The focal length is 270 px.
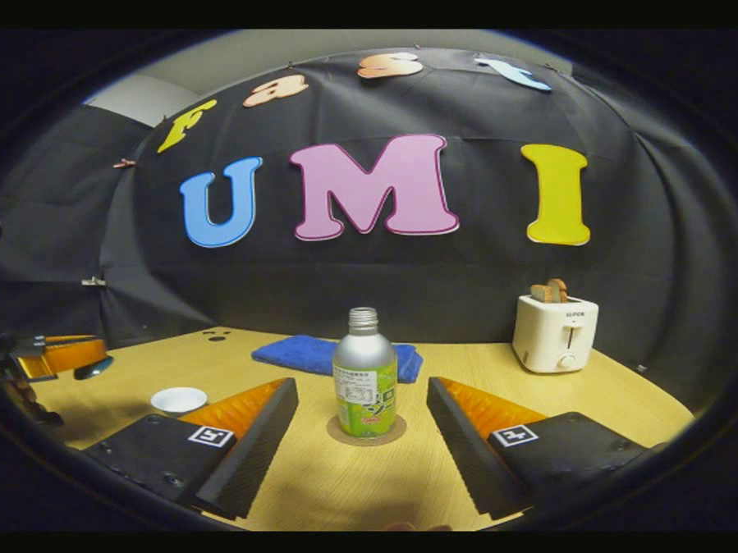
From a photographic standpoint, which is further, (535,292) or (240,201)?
(240,201)

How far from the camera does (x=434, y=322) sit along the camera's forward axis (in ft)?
1.956

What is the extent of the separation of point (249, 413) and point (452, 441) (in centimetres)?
9.9

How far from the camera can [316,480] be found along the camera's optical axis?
0.176m

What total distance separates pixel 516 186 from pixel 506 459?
0.584 m

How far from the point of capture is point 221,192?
62.8 cm

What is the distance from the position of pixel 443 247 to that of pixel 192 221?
716 millimetres

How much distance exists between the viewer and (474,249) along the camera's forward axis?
535 mm

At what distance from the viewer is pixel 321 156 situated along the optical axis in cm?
57.1

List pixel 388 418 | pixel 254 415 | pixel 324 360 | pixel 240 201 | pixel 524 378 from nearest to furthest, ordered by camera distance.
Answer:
pixel 254 415 → pixel 388 418 → pixel 524 378 → pixel 324 360 → pixel 240 201

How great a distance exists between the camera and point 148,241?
712mm

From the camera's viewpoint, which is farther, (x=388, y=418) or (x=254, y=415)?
(x=388, y=418)

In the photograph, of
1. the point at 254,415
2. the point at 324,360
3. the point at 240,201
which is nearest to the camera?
the point at 254,415

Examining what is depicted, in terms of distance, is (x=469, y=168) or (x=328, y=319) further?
(x=328, y=319)

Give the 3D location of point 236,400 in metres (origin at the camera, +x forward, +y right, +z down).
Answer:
(0.109, -0.069, 0.073)

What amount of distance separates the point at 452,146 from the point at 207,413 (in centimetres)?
63.4

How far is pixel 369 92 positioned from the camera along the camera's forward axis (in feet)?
1.691

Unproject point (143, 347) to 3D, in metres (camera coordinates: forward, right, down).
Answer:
(0.536, -0.678, 0.231)

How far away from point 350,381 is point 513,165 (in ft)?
1.881

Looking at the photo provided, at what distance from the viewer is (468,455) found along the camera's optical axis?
75mm

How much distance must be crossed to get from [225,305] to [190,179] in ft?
1.567

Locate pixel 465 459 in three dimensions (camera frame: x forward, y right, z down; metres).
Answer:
(0.076, 0.041, 0.084)

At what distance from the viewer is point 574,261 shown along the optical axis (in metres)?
0.465
